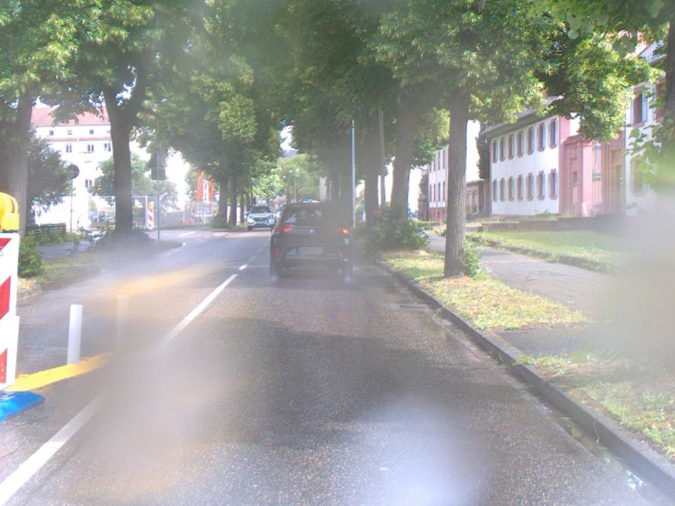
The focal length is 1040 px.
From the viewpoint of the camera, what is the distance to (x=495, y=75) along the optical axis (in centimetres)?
1843

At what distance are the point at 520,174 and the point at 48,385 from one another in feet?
222

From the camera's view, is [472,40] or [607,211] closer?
[472,40]

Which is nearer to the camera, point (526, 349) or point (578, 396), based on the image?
point (578, 396)

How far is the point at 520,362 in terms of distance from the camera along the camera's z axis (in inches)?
390

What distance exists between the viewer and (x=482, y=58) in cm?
1847

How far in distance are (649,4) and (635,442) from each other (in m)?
3.46

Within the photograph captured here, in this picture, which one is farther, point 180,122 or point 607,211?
point 180,122

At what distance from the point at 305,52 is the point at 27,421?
31.6 m

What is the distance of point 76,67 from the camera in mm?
19278

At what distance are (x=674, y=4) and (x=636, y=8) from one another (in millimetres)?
341

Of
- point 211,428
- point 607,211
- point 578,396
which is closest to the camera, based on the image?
point 211,428

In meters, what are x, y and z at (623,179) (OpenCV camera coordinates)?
(13.60, -3.35, 49.26)

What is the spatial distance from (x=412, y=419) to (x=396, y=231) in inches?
868

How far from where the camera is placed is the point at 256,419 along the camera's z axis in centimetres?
731

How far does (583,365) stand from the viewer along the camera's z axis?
8977 mm

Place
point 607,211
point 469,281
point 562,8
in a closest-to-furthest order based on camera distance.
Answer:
point 562,8 < point 469,281 < point 607,211

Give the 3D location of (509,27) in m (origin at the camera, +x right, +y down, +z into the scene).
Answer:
(3.04, -3.80, 18.22)

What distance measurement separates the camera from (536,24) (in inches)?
724

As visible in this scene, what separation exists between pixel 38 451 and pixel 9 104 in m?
12.8

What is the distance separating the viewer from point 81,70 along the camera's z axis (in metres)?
19.4

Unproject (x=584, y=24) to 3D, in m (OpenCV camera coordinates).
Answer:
(2.02, -1.78, 8.38)

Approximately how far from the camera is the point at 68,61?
60.5ft
